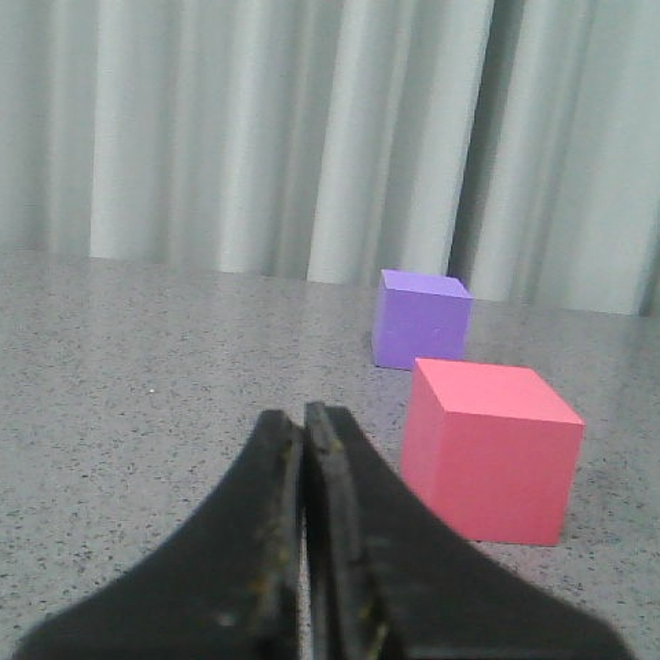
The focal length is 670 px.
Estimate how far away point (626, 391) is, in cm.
49.9
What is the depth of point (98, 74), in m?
0.671
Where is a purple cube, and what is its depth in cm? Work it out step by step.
Pixel: (424, 310)
Opposite edges: (376, 316), (467, 328)
Size in the image = √((467 − 376)² + (328 − 316)²) = 92 px
Real size ≈ 6.5 cm
Depth = focal length × real size ÷ size in the image = 670 × 6.5 ÷ 92 = 47.3 cm
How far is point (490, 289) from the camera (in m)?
0.730
